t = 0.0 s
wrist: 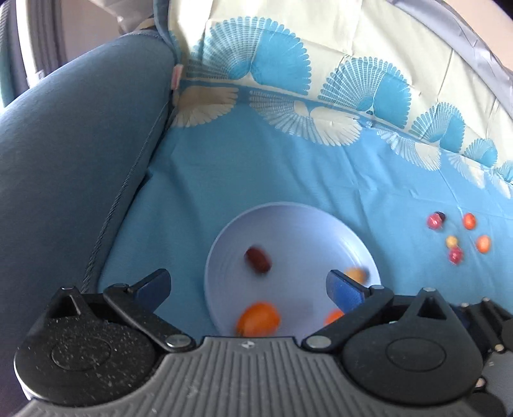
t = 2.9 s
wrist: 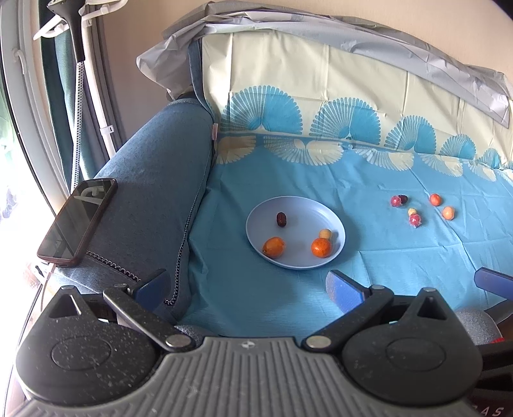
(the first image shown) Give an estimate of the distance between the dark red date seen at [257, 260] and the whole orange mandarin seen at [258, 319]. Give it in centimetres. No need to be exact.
Just about 7 centimetres.
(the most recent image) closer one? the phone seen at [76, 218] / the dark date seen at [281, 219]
The phone is nearer.
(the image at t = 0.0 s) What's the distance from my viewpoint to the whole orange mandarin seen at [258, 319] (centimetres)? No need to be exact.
Depth: 20 centimetres.
